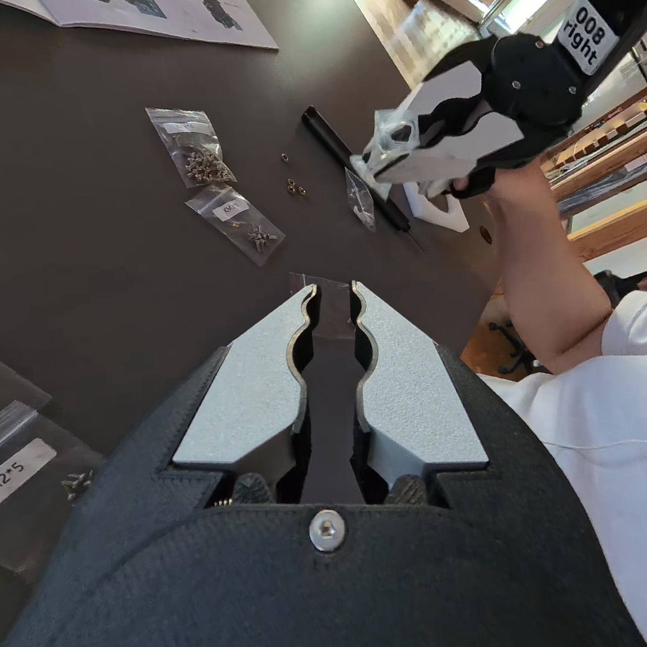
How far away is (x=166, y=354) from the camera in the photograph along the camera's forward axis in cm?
17.1

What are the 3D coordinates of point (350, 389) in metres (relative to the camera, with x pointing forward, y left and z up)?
(0.235, -0.021, -0.049)

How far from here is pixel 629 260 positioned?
3772 millimetres

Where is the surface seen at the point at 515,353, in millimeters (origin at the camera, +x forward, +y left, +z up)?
(2795, -1782, -267)

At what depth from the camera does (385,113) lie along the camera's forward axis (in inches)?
6.84

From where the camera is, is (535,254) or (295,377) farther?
(535,254)

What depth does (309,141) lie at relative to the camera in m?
0.305

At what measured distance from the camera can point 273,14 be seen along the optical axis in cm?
34.4

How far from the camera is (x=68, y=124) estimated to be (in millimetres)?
180

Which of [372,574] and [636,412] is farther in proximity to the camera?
[636,412]

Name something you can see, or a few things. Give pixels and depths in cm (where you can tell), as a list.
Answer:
- black screwdriver (327, 137): 30.8 cm
- small red-striped clear bag (329, 305)

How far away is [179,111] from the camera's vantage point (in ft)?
0.740

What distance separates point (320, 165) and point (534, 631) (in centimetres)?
33.1

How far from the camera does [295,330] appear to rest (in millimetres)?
103

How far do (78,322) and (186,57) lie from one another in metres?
0.233

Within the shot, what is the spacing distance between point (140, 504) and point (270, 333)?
5.4 cm

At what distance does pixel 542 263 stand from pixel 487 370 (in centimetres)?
239.5

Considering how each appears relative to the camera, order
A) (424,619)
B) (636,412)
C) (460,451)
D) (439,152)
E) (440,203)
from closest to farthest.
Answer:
1. (424,619)
2. (460,451)
3. (439,152)
4. (636,412)
5. (440,203)
